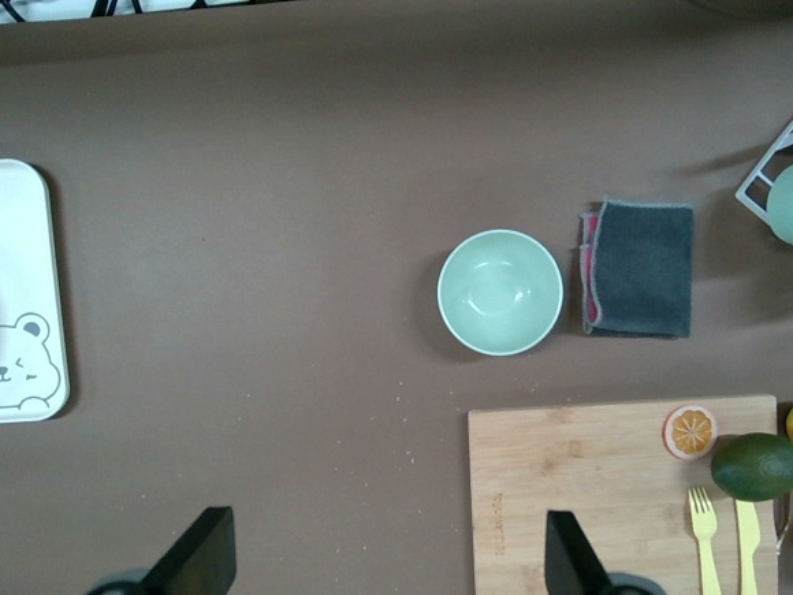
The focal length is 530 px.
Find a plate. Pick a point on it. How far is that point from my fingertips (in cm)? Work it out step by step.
Where the fingertips would meet: pixel (395, 523), depth ≈ 16.4 cm
Plate: pixel (26, 338), depth ≈ 54.5 cm
Ahead = object depth - fingertip depth = 54.5 - 16.4 = 38.1 cm
Right of the fingertips ≈ -40.9 cm
Down from the fingertips ≈ -5.2 cm
Total distance = √(ahead² + right² + down²) = √(38.1² + (-40.9)² + (-5.2)²) = 56.1 cm
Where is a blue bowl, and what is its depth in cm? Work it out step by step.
Pixel: (501, 286)
Opposite edges: (438, 292), (562, 292)
Span in pixels = 562 - 438 = 124 px
Real span ≈ 11.9 cm
Distance = focal length × real span / span in pixels = 530 × 11.9 / 124 = 50.9 cm
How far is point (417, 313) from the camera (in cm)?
55.7
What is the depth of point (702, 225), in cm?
55.9
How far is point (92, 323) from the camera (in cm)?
55.0
